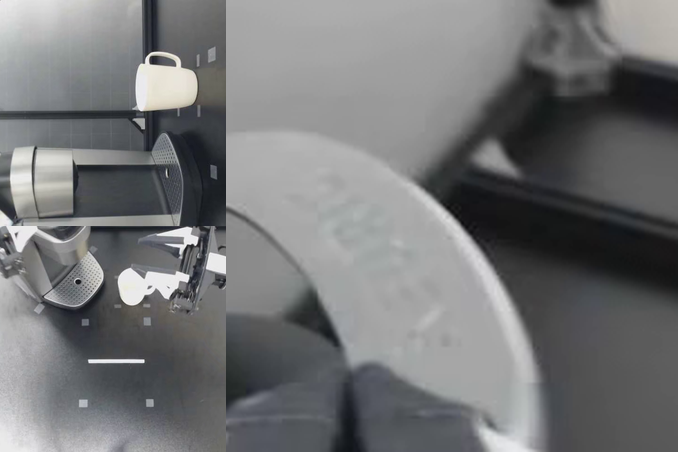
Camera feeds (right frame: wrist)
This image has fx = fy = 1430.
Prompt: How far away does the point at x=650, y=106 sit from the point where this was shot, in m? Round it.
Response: approx. 0.79 metres

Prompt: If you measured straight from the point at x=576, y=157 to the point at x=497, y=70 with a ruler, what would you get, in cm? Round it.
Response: approx. 9 centimetres

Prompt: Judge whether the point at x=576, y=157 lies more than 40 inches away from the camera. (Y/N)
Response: N

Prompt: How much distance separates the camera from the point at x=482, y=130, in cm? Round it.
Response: approx. 77 centimetres

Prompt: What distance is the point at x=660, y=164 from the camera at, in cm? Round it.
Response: approx. 74 centimetres

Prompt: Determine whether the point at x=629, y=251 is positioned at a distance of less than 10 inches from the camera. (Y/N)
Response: N

